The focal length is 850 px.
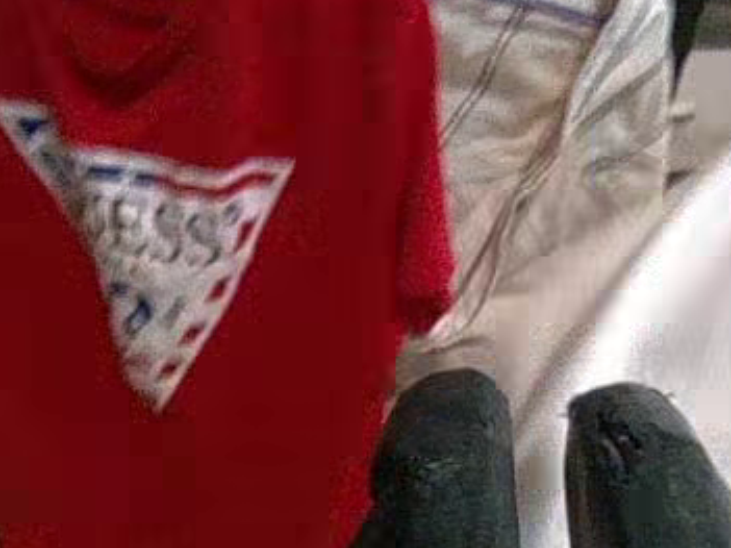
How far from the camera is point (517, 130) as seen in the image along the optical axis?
1.992 feet

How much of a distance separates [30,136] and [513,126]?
318 millimetres

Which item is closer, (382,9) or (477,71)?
(382,9)

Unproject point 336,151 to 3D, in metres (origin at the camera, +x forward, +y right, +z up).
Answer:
(0.500, -0.016, 0.070)

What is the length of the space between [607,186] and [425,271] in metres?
0.183

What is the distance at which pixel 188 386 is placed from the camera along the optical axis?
0.619m

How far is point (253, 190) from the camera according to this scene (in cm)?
53.0

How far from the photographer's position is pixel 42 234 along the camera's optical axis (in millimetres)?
593

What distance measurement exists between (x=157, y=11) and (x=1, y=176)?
0.166 meters

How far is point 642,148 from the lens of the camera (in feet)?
1.936

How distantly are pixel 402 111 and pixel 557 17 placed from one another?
0.168 m

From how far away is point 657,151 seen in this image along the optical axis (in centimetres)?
59.1

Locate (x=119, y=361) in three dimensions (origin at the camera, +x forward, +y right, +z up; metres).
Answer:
(0.629, -0.176, -0.065)

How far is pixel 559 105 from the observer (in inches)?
23.06

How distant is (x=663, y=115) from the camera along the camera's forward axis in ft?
1.893

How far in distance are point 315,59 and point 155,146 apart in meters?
0.120

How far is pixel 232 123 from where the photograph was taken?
0.513 meters

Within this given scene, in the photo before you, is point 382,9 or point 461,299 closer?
point 382,9

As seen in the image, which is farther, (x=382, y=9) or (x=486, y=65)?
(x=486, y=65)

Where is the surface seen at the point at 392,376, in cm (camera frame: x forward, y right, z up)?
(56.1, 1.8, -6.9)

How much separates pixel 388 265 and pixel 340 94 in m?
0.105
